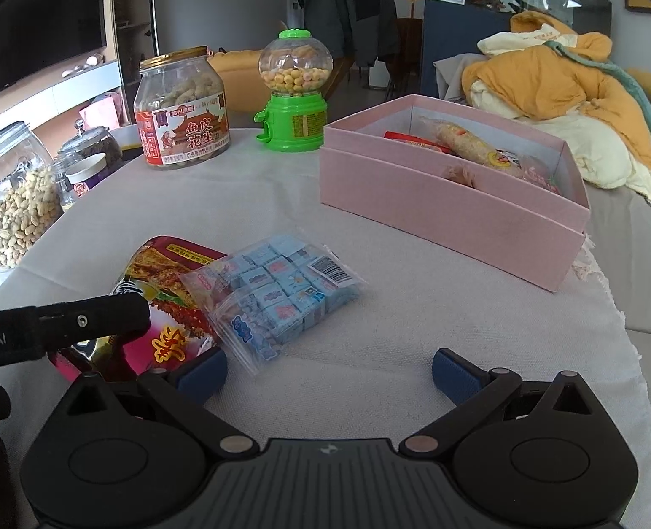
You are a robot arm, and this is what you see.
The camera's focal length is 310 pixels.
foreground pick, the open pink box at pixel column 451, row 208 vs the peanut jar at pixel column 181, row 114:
open pink box
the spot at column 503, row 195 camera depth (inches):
7
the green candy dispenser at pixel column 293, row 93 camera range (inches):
13
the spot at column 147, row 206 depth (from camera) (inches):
11
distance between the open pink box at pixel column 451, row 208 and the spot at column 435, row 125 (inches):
6
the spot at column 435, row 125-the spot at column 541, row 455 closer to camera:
spot at column 541, row 455
